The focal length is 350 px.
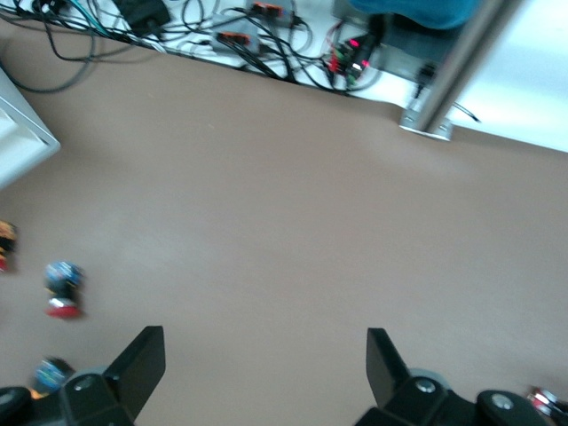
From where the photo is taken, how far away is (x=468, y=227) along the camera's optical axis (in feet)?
1.75

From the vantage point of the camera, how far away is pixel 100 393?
10.2 centimetres

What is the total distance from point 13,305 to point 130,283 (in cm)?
18.4

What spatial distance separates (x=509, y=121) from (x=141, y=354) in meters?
0.67

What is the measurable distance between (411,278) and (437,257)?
0.05m

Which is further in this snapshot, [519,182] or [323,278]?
[519,182]

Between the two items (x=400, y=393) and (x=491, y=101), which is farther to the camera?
(x=491, y=101)

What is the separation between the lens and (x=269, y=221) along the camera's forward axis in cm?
55.1

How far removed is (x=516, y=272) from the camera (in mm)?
510

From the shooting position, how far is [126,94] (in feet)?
2.11

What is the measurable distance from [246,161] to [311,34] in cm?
29.3

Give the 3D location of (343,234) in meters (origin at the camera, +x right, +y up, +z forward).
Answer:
(0.089, -0.028, 0.539)

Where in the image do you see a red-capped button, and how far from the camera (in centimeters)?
[62,288], 51.1 centimeters

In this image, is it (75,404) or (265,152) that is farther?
(265,152)

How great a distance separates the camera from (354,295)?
509mm

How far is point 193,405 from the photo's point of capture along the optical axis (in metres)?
0.47

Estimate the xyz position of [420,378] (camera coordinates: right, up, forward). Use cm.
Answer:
(4.3, -5.2, 10.9)

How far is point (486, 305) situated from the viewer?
497mm
